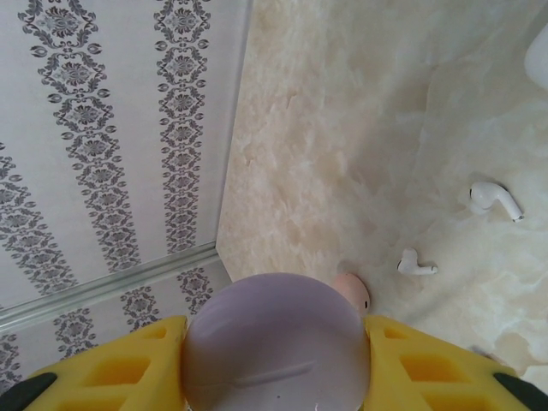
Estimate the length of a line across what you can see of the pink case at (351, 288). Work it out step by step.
Actual size ≈ 4.7 cm
Endpoints: (338, 274), (369, 307)
Size in pixels = sqrt((369 - 338)^2 + (307 - 274)^2) = 45 px
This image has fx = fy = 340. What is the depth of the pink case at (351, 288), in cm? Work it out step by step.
Depth = focal length * actual size / size in pixels = 340 * 4.7 / 45 = 35.5 cm
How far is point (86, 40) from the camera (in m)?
0.38
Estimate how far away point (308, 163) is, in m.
0.39
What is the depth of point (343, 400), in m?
0.08
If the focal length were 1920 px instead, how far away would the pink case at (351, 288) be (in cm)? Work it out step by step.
Depth = focal length * actual size / size in pixels = 1920 * 4.7 / 45 = 200.5 cm
